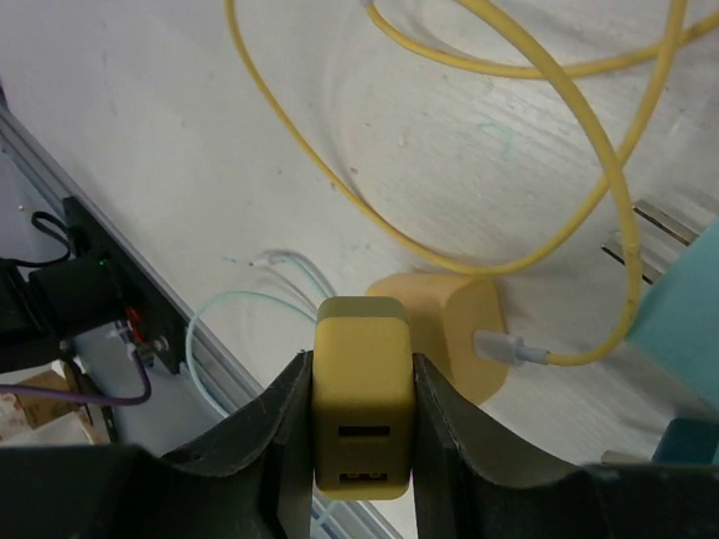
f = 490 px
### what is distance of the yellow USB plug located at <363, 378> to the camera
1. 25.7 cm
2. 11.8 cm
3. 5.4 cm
2

